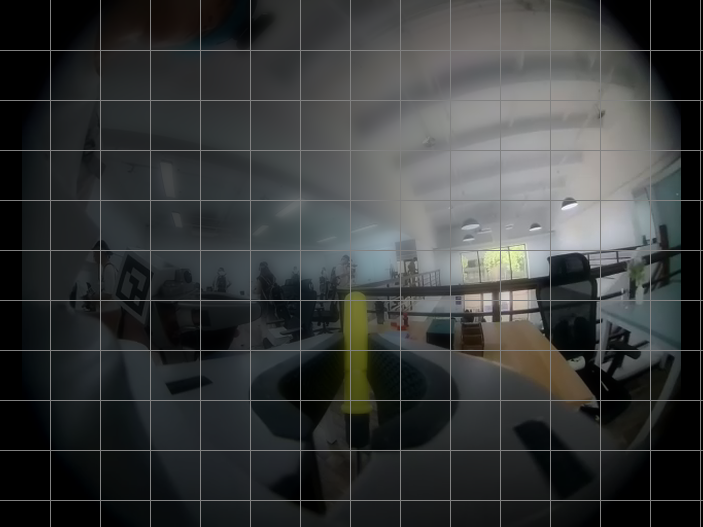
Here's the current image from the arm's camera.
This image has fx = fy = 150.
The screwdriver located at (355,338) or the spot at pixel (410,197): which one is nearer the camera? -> screwdriver located at (355,338)
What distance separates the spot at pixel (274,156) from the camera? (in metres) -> 1.28
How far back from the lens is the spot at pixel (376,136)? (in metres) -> 2.66
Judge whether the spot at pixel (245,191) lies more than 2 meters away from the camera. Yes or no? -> yes
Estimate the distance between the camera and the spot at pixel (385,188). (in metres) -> 3.12
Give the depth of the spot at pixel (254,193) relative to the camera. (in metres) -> 3.71
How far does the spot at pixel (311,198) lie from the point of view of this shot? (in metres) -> 4.62
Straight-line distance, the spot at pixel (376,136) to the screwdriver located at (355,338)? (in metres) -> 3.61
